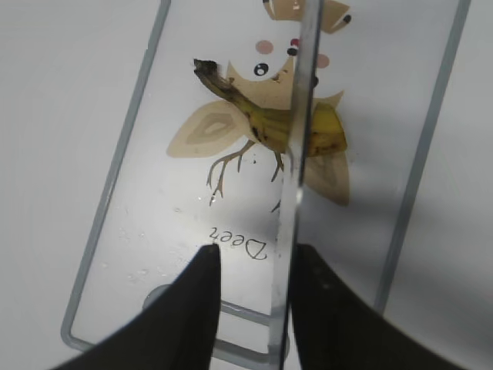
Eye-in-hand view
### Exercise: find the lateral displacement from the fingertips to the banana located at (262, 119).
Right: 0.6 centimeters

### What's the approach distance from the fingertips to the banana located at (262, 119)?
14.9 centimeters

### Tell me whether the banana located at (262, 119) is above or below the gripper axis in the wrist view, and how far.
Up: 1.8 centimeters

